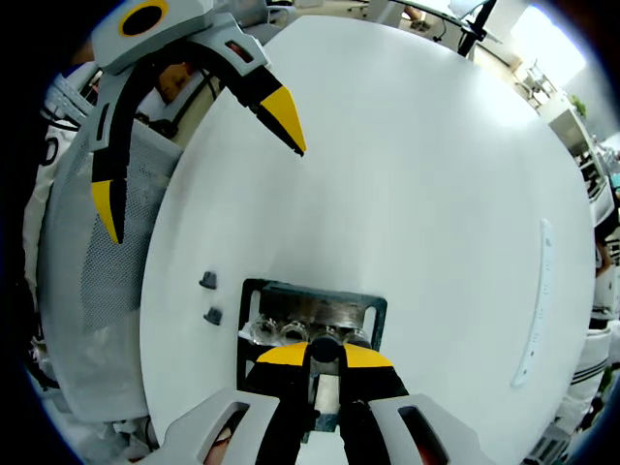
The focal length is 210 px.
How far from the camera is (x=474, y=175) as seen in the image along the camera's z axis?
0.20 metres

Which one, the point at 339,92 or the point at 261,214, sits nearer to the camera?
the point at 261,214

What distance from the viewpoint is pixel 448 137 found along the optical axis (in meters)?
0.21

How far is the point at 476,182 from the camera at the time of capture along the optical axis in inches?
8.01

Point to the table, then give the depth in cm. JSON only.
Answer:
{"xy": [436, 145], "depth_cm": 20.9}

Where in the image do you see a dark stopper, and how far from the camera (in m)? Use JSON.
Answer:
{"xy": [325, 345], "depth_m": 0.118}

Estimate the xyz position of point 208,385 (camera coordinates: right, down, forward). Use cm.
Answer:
(-12.9, 16.2, 17.4)

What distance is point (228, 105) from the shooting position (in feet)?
0.71

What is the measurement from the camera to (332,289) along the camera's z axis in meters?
0.19

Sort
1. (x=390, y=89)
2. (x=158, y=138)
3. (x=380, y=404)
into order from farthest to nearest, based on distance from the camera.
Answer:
(x=390, y=89), (x=158, y=138), (x=380, y=404)

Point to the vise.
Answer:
[315, 289]

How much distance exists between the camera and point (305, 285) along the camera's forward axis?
0.619 feet

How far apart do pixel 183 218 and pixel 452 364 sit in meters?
0.36

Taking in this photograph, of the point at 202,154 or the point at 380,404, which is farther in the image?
the point at 202,154

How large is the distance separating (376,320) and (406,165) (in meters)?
0.17

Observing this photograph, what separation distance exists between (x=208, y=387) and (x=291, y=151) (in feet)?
0.95

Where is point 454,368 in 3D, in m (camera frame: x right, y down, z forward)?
(0.163, 0.147, 0.176)

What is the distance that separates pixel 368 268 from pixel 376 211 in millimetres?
57

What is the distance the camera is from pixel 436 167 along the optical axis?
20.5 centimetres

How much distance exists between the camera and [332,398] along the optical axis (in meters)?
0.15
